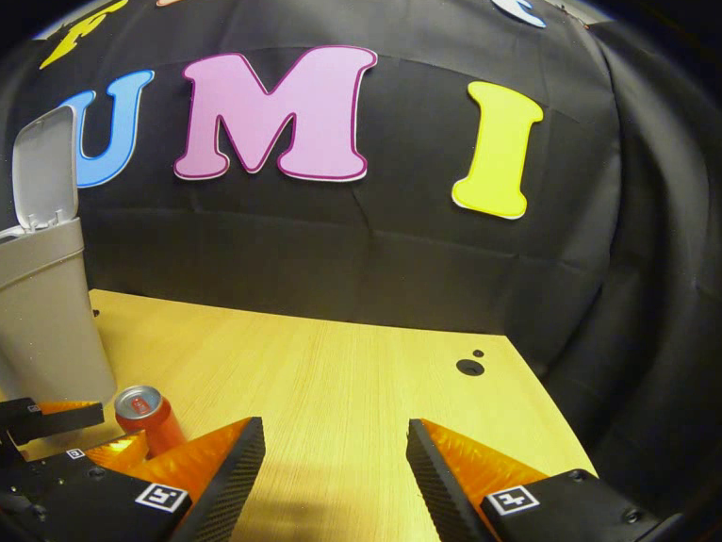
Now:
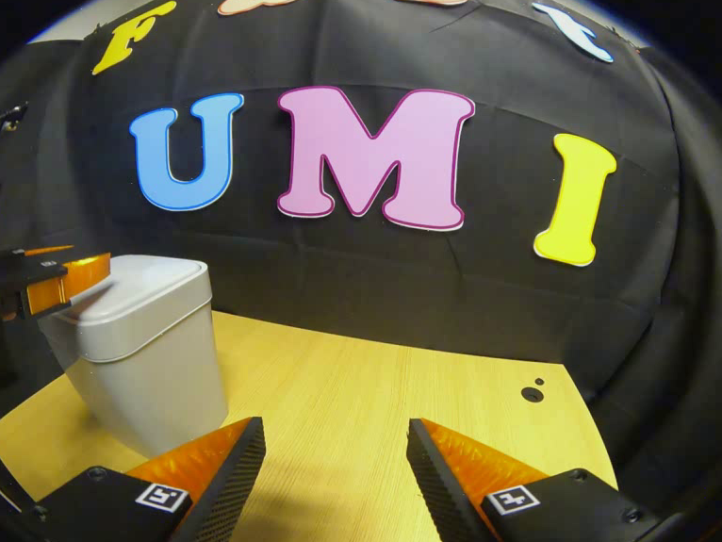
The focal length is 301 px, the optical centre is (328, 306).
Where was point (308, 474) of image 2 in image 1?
hidden
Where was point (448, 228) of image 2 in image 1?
[350, 178]
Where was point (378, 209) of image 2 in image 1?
[273, 164]
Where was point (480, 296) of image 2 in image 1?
[396, 256]
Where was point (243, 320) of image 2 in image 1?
[150, 301]
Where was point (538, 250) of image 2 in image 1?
[458, 199]
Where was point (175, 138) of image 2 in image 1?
[90, 117]
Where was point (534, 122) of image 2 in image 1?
[445, 71]
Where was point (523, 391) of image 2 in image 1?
[459, 364]
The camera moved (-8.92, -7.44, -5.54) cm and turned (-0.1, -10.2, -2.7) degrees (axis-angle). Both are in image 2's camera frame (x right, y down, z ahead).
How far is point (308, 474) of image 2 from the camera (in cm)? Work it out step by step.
Same point in image 1: hidden, so can't triangulate
Depth by eye ~ 38.4 cm
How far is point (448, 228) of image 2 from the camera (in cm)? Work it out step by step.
Same point in image 1: (350, 178)
Lens distortion: too large to triangulate
Depth by eye ~ 50.4 cm
